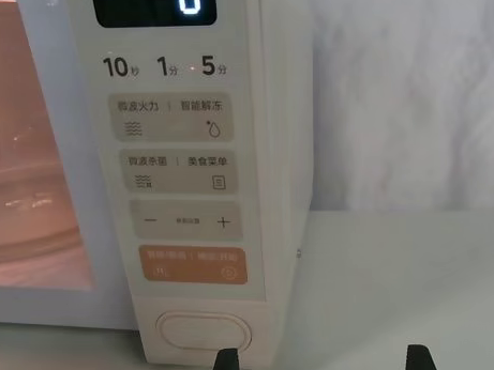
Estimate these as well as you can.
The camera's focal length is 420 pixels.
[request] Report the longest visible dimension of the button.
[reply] 5.5 centimetres
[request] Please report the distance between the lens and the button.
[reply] 24.4 centimetres
